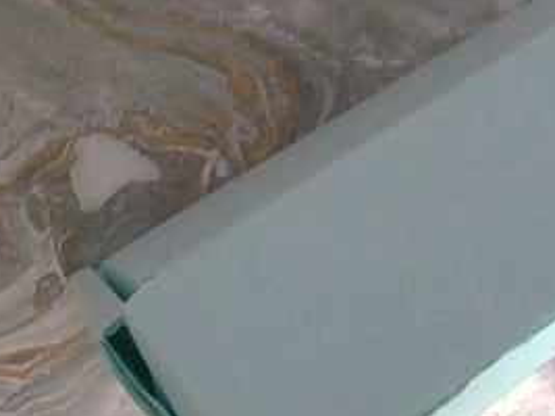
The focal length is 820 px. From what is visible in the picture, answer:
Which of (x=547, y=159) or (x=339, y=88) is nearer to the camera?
(x=547, y=159)

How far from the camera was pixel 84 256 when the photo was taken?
20.7 cm

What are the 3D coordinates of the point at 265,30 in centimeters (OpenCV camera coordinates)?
(-0.3, -4.8, 22.0)

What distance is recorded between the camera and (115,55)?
0.688 feet

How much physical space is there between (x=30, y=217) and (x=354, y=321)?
13.3 centimetres

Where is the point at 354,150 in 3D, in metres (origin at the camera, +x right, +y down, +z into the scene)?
(0.011, -0.008, 0.112)

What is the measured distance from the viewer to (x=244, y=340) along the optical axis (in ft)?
0.304

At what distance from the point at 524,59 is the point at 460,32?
0.124 metres

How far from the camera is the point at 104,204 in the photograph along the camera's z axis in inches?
8.21

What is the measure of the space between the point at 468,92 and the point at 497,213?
0.079 feet

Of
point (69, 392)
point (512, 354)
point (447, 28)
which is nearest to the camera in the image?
point (512, 354)

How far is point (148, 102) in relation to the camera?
0.212 meters

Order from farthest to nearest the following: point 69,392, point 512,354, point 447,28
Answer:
point 447,28 → point 69,392 → point 512,354

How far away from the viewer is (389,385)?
84 millimetres

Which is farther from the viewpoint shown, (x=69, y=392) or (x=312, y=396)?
(x=69, y=392)

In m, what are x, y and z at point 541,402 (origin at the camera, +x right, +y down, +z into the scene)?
(0.080, 0.058, 0.241)

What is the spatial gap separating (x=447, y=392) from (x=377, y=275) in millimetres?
18

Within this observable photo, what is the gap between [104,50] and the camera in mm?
209

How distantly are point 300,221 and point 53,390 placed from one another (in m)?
0.124

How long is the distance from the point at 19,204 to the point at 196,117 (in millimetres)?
49

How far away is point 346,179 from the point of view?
0.354ft

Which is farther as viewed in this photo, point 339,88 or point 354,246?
point 339,88

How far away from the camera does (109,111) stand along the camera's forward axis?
20.9 centimetres
